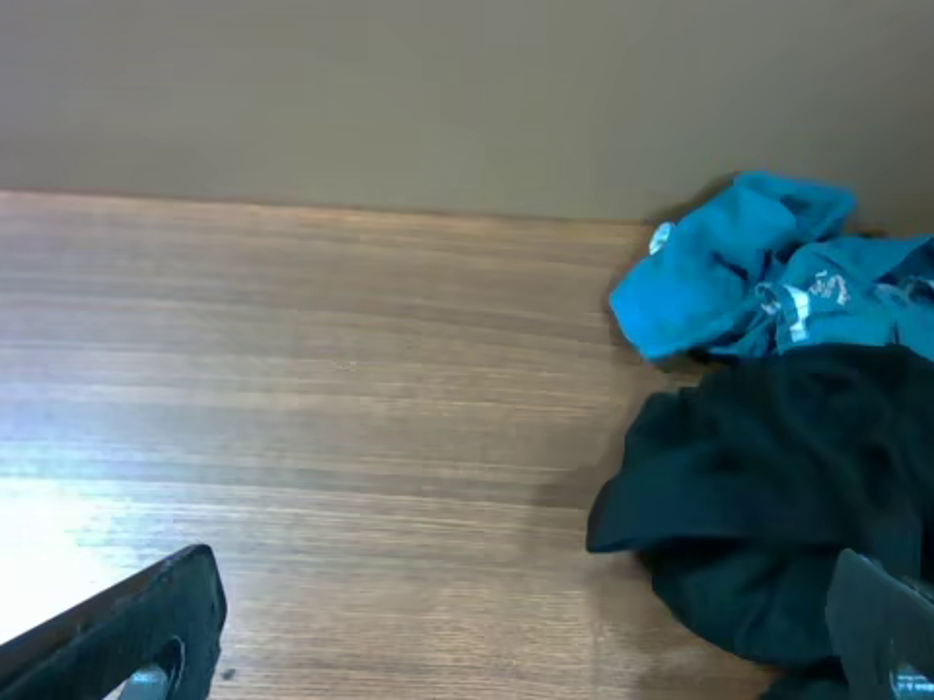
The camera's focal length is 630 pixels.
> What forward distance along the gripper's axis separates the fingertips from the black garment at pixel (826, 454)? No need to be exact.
8 in
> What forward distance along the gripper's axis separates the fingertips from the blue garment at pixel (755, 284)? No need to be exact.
15 in
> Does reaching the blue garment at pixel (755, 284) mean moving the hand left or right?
Right
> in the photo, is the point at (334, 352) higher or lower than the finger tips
Higher
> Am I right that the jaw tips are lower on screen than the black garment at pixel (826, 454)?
Yes
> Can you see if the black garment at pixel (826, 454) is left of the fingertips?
No
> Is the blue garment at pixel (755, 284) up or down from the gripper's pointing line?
Down
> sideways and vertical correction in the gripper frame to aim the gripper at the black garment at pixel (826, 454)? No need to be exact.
Right: 6 in and down: 5 in
